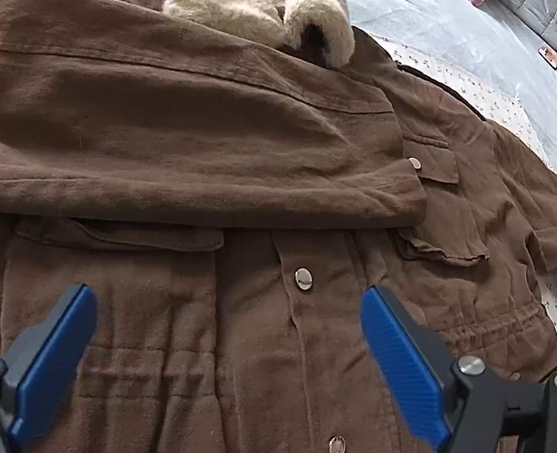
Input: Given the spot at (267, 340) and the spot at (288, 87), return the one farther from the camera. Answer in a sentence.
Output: Between the spot at (267, 340) and the spot at (288, 87), the one lying at greater depth is the spot at (288, 87).
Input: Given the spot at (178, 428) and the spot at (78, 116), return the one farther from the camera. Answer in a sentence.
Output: Between the spot at (178, 428) and the spot at (78, 116), the one lying at greater depth is the spot at (78, 116).
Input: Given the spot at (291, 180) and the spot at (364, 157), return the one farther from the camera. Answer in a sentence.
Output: Between the spot at (291, 180) and the spot at (364, 157), the one lying at greater depth is the spot at (364, 157).
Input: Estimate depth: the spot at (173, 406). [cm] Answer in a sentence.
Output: The camera sees the spot at (173, 406) at a depth of 17.4 centimetres.
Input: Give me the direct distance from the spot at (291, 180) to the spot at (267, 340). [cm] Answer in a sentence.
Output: Measured point to point, the spot at (291, 180) and the spot at (267, 340) are 11.4 centimetres apart.
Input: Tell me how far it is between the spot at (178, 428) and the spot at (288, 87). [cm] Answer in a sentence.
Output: distance from the spot at (178, 428) to the spot at (288, 87) is roughly 26.4 centimetres
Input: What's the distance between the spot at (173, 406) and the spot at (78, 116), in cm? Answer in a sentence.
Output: The segment joining the spot at (173, 406) and the spot at (78, 116) has a length of 18.8 centimetres.
